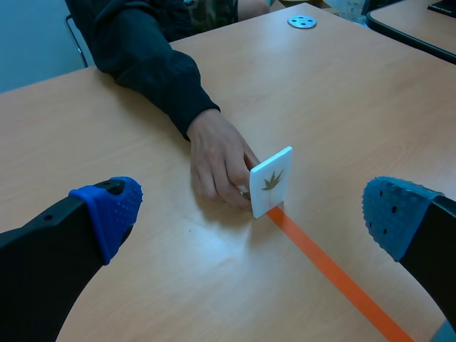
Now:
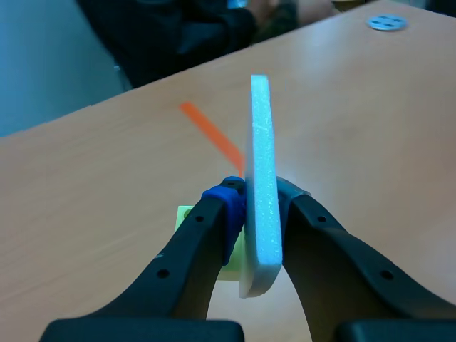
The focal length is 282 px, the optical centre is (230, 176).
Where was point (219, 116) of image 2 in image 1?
hidden
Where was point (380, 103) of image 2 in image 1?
[284, 78]
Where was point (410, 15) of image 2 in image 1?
[320, 17]
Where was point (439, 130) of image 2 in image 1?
[319, 96]
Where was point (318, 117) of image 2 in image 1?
[239, 86]
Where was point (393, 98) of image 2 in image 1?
[294, 75]
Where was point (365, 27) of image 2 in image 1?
[286, 24]
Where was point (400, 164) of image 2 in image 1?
[288, 116]
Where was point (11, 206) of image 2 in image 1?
out of view
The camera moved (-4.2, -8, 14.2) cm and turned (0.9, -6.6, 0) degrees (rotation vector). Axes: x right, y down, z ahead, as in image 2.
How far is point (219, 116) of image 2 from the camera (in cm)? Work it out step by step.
In image 1: hidden, so can't triangulate
Estimated depth ≈ 39.3 cm
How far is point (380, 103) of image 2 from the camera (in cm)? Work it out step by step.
In image 1: (284, 78)
Lens distortion: small
Without the rotation = (284, 78) rotated by (-0.9, 6.6, 0) degrees = (318, 80)
Parallax in x = 318 - 380 = -62 px
Pixels from centre = 318 - 230 = 88 px
Depth = (focal length * move right - pixels from centre * move ahead) / parallax = (282 * (-4.2) - 88 * 14.2) / (-62) = (-1184.4 - 1249.6) / (-62) = -2434 / (-62) = 39.3 cm
